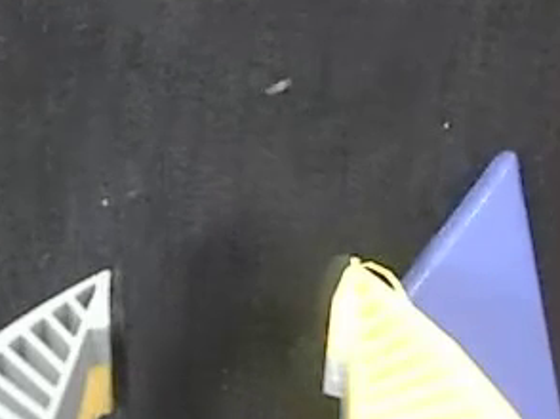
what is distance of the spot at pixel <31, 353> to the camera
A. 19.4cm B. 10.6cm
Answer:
B
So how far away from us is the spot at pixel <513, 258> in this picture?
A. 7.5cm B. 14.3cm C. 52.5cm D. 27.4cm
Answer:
B
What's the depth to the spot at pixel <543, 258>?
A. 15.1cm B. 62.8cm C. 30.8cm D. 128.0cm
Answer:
A
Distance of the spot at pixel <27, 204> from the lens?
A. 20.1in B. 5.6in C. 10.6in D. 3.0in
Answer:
B
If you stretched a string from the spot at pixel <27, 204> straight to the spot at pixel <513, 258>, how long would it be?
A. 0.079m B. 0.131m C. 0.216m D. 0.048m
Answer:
A
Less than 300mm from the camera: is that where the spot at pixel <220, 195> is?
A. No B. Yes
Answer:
B
